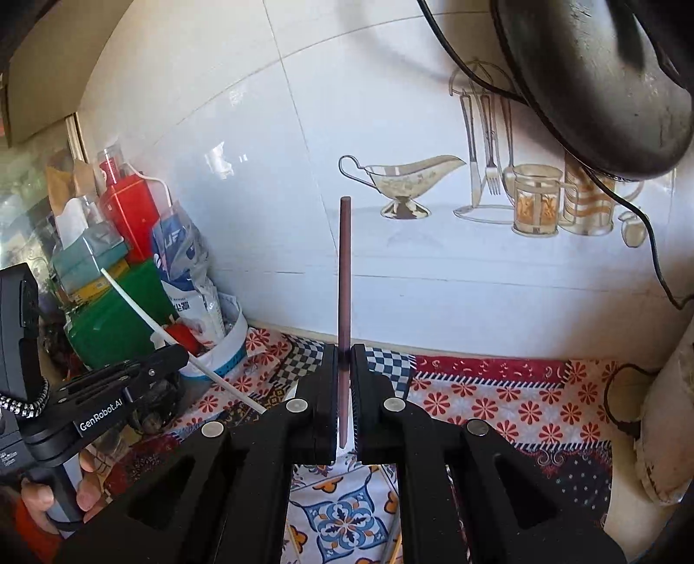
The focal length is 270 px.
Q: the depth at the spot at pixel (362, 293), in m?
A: 0.378 metres
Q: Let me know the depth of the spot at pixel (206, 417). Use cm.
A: 38.2 centimetres
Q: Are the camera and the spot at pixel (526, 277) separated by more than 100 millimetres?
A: Yes
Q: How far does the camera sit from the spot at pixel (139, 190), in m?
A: 0.436 metres
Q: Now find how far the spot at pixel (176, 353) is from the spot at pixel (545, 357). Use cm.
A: 43.9 centimetres
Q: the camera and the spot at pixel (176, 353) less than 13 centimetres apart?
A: No
